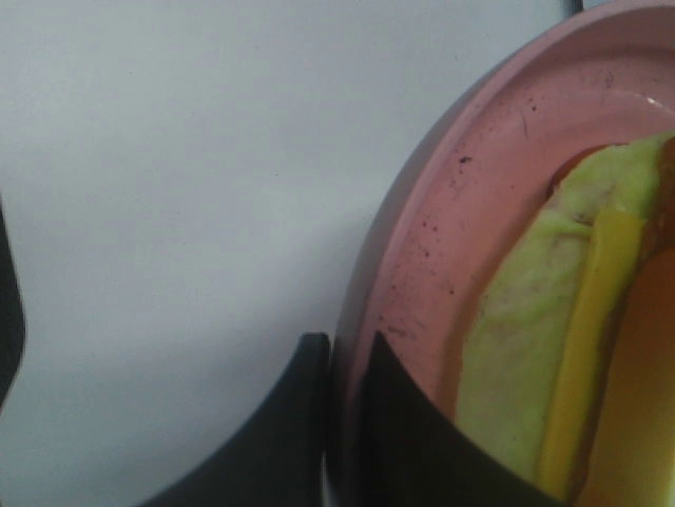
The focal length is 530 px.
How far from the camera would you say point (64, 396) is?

I'd estimate 9 in.

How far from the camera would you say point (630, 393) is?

I'd estimate 4 in.

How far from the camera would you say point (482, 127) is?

I'd estimate 5 in.

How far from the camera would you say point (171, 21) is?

I'd estimate 10 in.

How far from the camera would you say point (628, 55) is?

I'd estimate 6 in.

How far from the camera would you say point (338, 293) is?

I'd estimate 12 in.

